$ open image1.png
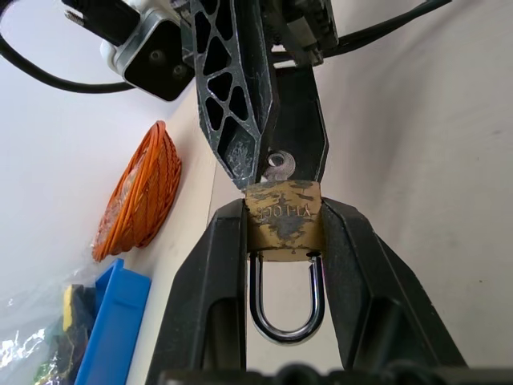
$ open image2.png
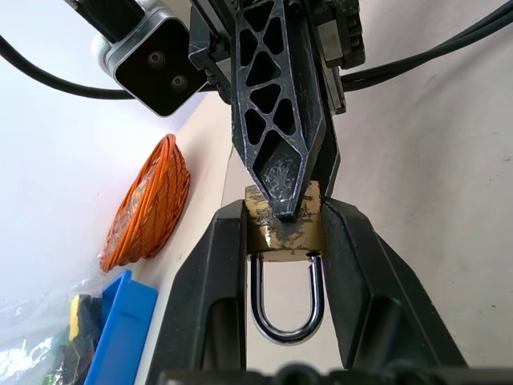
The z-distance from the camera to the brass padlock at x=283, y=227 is 84 millimeters.
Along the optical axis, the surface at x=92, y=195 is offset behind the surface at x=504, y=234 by 571 millimeters.
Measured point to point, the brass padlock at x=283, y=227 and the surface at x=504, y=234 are 109 millimeters apart.
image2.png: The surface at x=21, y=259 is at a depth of 586 millimeters.
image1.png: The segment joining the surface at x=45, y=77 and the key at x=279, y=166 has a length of 176 millimeters.
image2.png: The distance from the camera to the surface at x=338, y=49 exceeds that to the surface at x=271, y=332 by 32 millimeters.
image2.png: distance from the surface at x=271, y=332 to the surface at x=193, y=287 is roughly 37 millimeters
